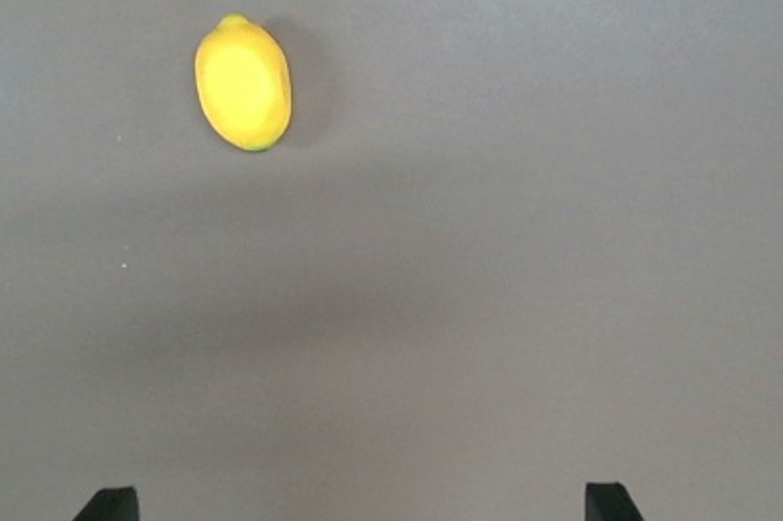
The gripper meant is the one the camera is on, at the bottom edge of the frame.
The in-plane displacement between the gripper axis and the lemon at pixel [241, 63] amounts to 9.7 cm to the left and 12.5 cm up.
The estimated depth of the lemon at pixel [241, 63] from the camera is 49.0 cm.
